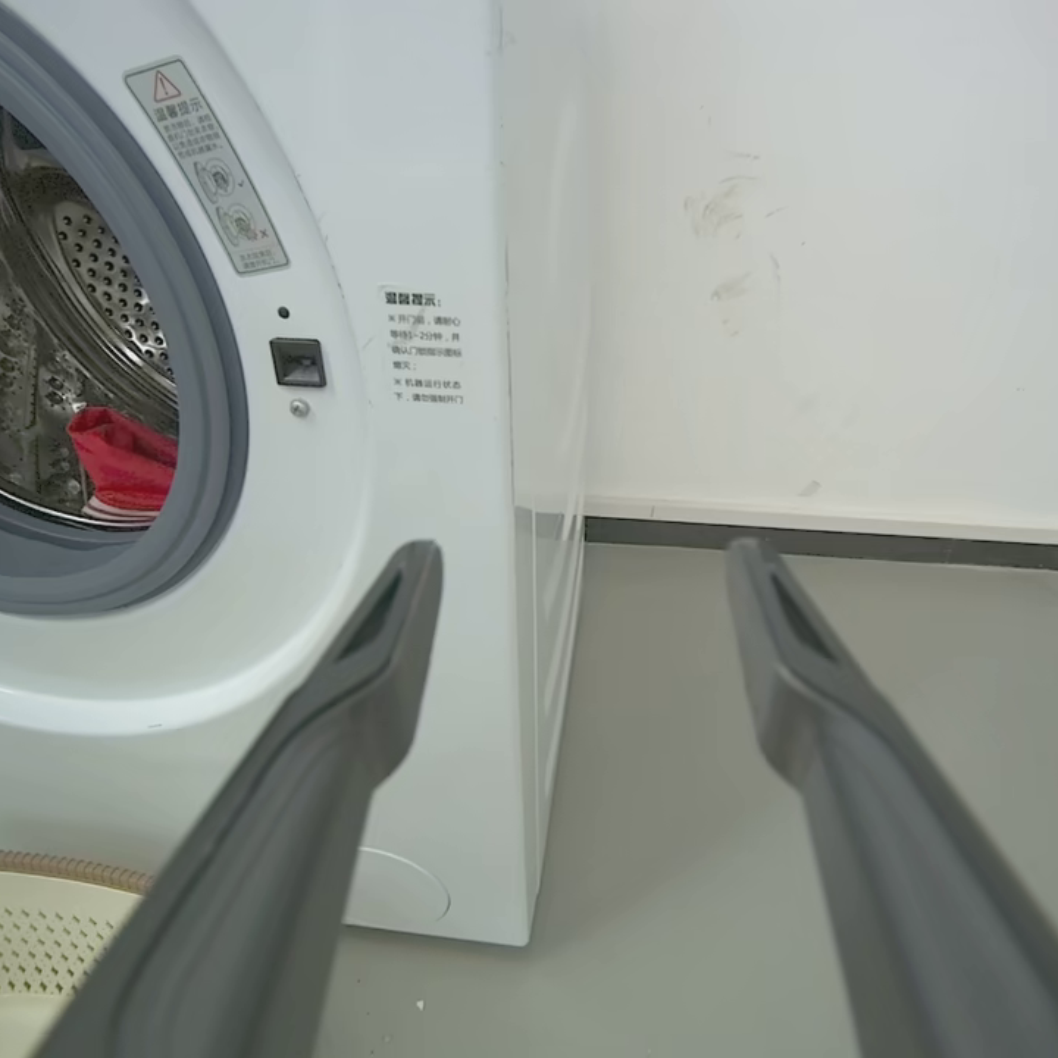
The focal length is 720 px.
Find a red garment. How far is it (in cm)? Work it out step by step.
Location: (130, 453)
Opposite edges: (98, 498), (136, 422)
Apparent size = sqrt((136 - 98)**2 + (498 - 422)**2) = 85 px
Physical size ~ 6.2 cm
Depth = focal length * physical size / apparent size = 720 * 6.2 / 85 = 52.5 cm
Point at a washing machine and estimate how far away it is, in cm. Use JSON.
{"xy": [182, 218], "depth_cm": 30.3}
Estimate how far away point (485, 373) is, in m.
0.304
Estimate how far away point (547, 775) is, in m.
0.585
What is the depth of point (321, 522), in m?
0.376
